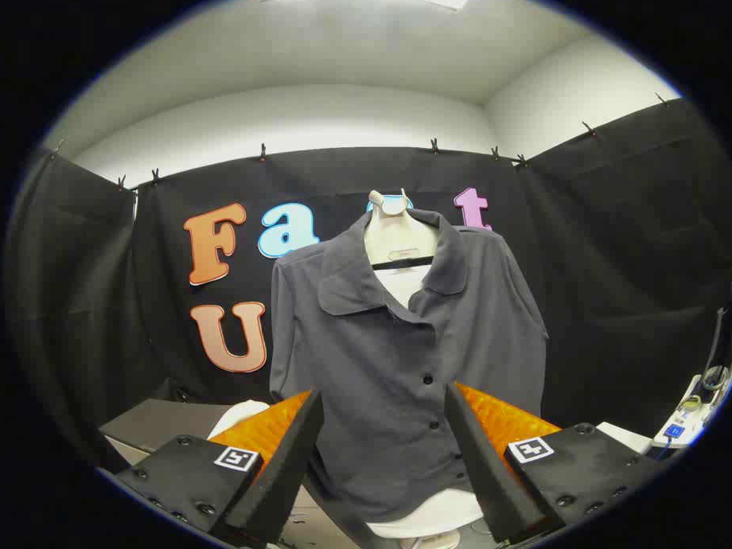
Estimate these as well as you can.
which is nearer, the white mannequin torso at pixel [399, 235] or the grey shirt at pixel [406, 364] grey shirt
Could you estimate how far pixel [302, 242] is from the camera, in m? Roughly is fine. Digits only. 1.03
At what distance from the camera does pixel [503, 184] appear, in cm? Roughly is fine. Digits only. 113
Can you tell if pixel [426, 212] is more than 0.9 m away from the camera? no
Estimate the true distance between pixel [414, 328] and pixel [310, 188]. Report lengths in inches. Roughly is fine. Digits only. 37
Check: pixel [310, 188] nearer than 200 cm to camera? yes
